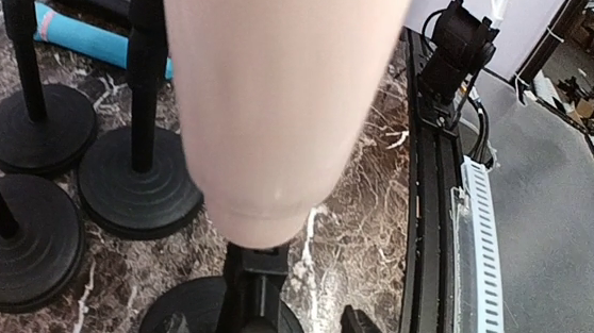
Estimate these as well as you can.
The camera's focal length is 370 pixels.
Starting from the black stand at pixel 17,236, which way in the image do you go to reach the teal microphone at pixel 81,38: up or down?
up
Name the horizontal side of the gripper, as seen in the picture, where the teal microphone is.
left
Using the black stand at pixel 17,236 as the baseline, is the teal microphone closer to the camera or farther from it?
farther
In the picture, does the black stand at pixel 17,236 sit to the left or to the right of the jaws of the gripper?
left
